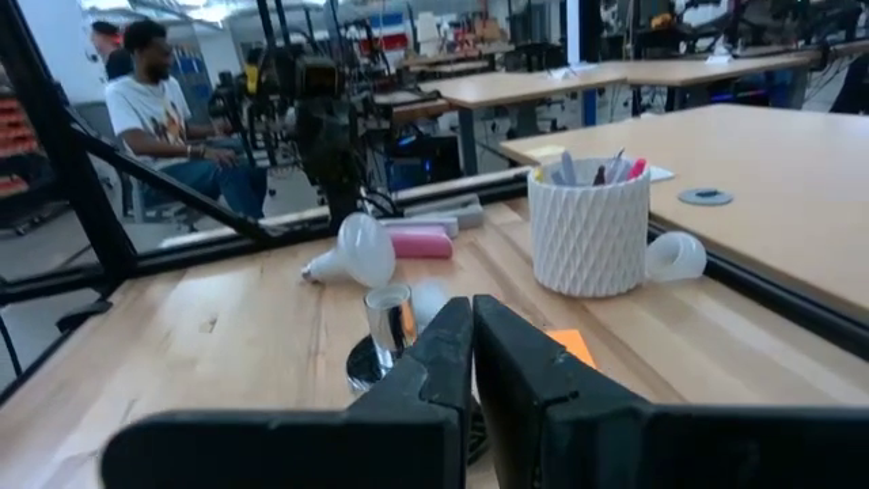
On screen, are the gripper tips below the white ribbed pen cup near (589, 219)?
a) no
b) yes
b) yes

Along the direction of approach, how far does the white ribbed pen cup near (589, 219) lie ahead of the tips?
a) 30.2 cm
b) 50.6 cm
a) 30.2 cm

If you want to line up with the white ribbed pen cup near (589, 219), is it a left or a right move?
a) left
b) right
b) right

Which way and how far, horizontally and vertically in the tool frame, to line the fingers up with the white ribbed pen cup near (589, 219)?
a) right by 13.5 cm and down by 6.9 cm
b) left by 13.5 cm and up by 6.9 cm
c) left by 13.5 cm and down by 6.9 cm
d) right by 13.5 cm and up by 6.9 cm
a) right by 13.5 cm and down by 6.9 cm

